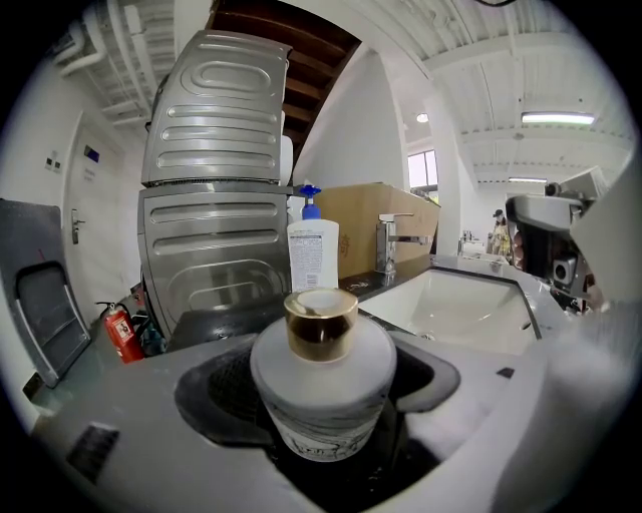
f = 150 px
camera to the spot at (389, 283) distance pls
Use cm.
Approximately 34.8 centimeters.

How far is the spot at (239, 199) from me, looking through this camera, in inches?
Approximately 17.5 inches.

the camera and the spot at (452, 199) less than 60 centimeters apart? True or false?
False.

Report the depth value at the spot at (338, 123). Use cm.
Approximately 125.5 centimeters.

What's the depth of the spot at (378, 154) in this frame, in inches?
Approximately 39.0 inches.

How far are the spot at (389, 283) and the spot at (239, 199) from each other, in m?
Approximately 0.513 meters.

